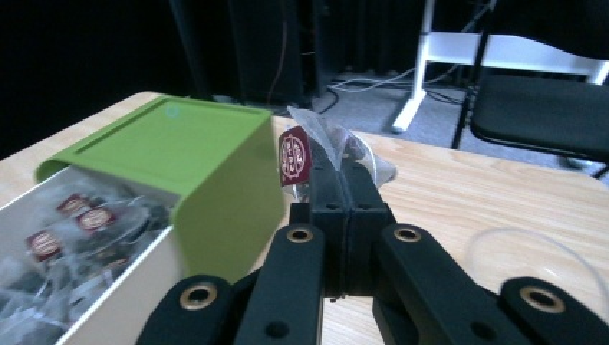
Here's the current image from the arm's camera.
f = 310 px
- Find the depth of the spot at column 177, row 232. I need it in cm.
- About 19.5 centimetres.
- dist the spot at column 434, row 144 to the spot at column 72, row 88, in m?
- The distance is about 1.459 metres.
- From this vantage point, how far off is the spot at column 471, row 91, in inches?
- 32.8 inches.
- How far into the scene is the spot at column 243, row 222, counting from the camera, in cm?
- Roughly 27.0 centimetres.
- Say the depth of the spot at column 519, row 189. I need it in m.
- Its depth is about 0.361 metres.
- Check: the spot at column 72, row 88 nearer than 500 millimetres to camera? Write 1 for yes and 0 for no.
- 0
